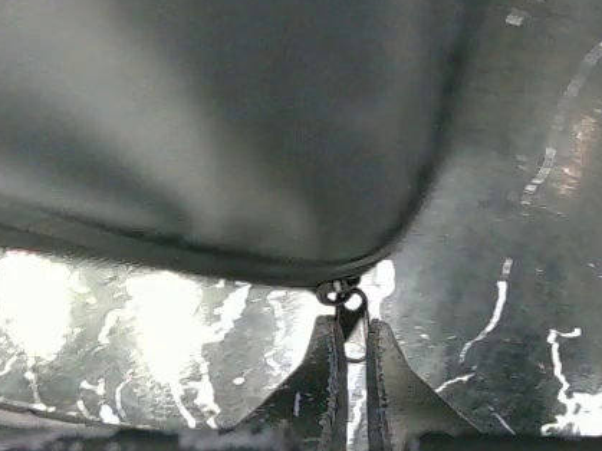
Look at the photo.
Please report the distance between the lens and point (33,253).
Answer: The camera is 21.8 cm from point (33,253).
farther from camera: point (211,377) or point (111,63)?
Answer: Farther: point (211,377)
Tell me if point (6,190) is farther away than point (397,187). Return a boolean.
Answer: true
